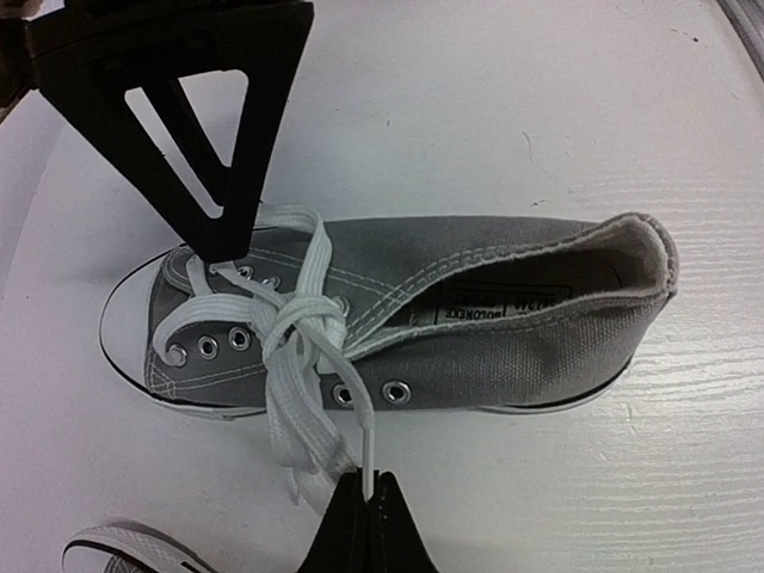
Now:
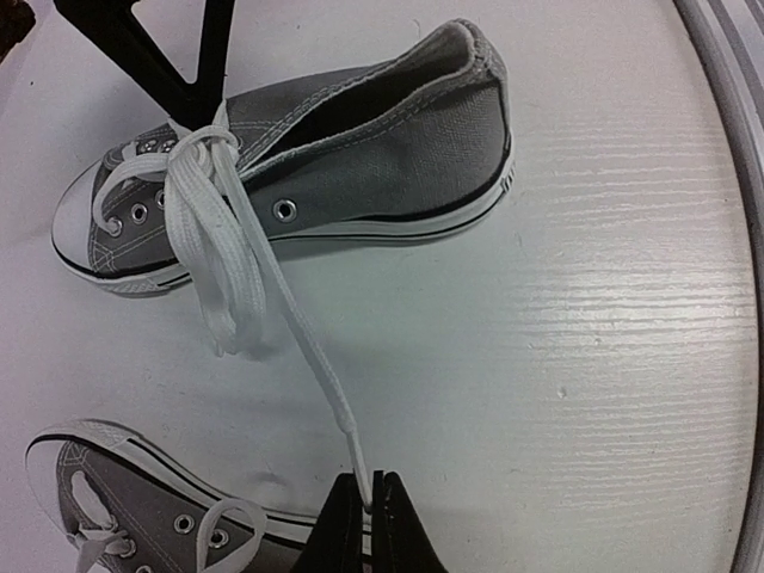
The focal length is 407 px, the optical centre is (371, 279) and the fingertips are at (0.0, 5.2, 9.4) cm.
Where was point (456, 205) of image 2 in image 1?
[581, 396]
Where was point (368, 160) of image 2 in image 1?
[505, 356]
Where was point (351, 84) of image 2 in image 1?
[493, 258]
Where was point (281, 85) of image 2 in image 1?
[388, 221]
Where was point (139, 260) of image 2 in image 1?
[206, 399]
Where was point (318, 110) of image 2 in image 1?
[446, 280]
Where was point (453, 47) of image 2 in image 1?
[626, 239]
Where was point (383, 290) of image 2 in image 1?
[484, 459]
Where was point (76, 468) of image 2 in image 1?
out of view
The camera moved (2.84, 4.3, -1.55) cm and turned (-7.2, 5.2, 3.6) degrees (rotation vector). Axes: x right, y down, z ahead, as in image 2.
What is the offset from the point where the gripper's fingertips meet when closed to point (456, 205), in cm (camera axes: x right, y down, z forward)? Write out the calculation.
Same point in image 1: (581, 396)
Lens distortion: too large to triangulate
Estimated depth ≈ 13.6 cm
Right of the camera = (x − centre x) × depth ÷ focal length = (456 − 371) × 13.6 ÷ 407 = 2.8 cm
Down from the camera = (y − centre y) × depth ÷ focal length = (205 − 279) × 13.6 ÷ 407 = -2.5 cm
From the fingertips = (right, down, depth) − fingertips = (2.8, -2.5, 13.6) − (0.0, 5.2, 9.4) = (2.8, -7.7, 4.2) cm
Would closing now pinch that exact spot? no
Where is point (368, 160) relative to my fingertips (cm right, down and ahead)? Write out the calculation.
Same point in image 1: (505, 356)
Lens distortion: small
Corrected for the turn = (505, 356) rotated by (7.2, -5.2, -3.6) degrees = (466, 296)
Disparity in y = 296 − 160 = 136 px
Pixels from centre = 296 − 279 = 17 px
Depth = (focal length × move down − pixels from centre × move ahead) ÷ disparity = (407 × 4.3 − 17 × (-1.55)) ÷ 136 = (1750.1 − (-26.35)) ÷ 136 = 1776.45 ÷ 136 = 13.1 cm
Right of the camera = (x − centre x) × depth ÷ focal length = (368 − 371) × 13.1 ÷ 407 = -0.1 cm
Down from the camera = (y − centre y) × depth ÷ focal length = (160 − 279) × 13.1 ÷ 407 = -3.8 cm
From the fingertips = (right, down, depth) − fingertips = (-0.1, -3.8, 13.1) − (0.0, 5.2, 9.4) = (-0.1, -9.0, 3.7) cm
Would closing now pinch that exact spot? no
